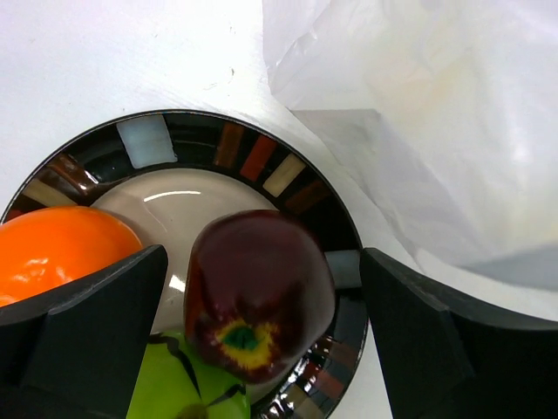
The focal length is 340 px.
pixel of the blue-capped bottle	Not in this picture
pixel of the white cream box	Not in this picture
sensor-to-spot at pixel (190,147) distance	19.8 centimetres
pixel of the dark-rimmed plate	(262,162)
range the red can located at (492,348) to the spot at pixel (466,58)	Red can not found
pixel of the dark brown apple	(259,298)
